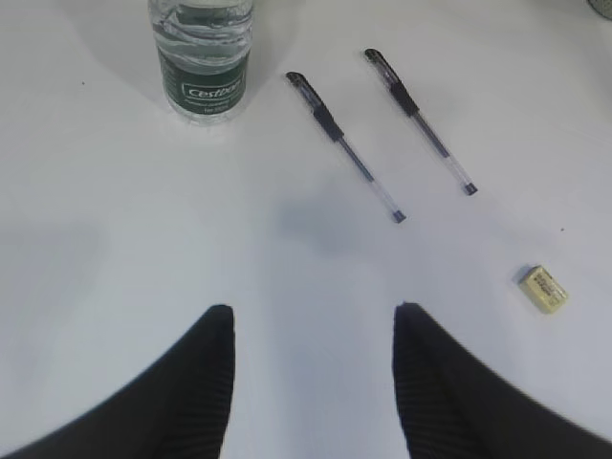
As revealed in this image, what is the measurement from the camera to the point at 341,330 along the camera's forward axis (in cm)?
34.1

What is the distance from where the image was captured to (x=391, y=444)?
32.7 cm

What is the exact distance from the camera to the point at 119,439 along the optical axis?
0.214ft

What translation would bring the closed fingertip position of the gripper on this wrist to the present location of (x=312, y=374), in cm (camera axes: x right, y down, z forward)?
(0.2, 8.0, 20.9)

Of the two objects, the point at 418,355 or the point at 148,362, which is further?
the point at 148,362

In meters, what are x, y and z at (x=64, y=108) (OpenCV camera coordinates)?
(-0.177, -0.077, 0.347)

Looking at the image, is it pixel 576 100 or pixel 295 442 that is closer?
pixel 295 442

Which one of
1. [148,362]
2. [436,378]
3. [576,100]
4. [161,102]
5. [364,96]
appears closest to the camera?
[436,378]

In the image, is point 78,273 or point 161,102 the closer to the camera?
point 78,273

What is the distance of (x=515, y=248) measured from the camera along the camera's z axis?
1.258 feet

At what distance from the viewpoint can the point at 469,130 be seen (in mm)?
405

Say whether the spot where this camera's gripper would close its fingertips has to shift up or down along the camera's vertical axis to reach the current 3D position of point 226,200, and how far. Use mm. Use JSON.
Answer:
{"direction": "up", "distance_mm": 42}

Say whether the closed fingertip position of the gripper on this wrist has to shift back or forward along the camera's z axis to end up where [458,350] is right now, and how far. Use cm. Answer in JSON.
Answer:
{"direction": "back", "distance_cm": 2.7}

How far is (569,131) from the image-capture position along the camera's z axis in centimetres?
42.2

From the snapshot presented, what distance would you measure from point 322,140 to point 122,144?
0.151m

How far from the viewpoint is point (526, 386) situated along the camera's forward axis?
0.355 m

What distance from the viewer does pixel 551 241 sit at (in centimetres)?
39.1

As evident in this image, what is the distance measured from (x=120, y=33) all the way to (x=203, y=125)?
9.8 centimetres

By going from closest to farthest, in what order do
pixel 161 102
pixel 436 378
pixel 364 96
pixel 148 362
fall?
1. pixel 436 378
2. pixel 148 362
3. pixel 161 102
4. pixel 364 96

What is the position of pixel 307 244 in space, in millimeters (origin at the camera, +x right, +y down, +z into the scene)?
(1, 23, 353)

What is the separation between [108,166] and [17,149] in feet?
0.202

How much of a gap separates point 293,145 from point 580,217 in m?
0.251

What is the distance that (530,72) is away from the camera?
0.431 m

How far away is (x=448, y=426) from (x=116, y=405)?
55mm

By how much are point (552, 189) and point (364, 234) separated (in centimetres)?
17.3

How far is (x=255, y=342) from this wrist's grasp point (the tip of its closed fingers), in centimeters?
21.9

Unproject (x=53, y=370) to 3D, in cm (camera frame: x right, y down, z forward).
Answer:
(-16.1, 9.9, 30.2)
